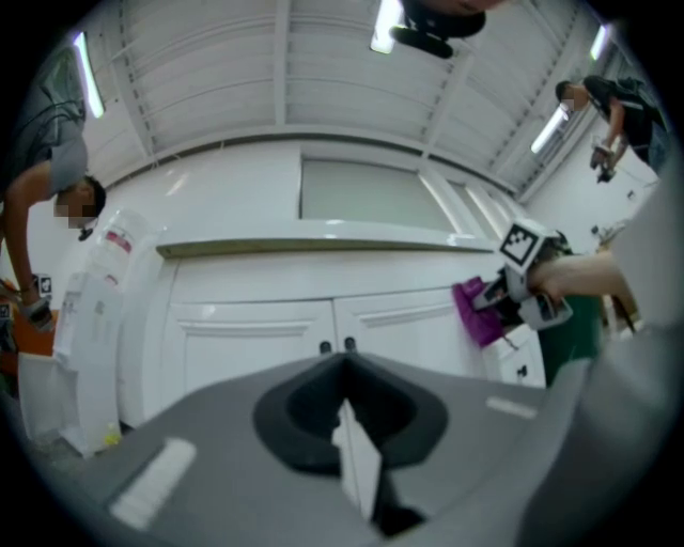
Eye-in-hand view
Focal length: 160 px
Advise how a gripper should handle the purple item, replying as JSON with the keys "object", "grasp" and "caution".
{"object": "purple item", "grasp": "close the jaws gently on an edge or fold", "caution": "wait until the other gripper is clear or ready to let go"}
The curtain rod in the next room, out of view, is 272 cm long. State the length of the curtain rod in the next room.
272 cm
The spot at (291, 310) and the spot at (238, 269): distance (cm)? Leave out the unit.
12
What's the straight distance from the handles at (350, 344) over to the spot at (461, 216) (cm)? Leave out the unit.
185
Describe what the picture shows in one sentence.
A fisheye view from a gripper shows a white room with cabinet doors, people holding devices on either side, and an arm at the right with a gripper by a purple item.
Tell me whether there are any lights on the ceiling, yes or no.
Yes, there are.
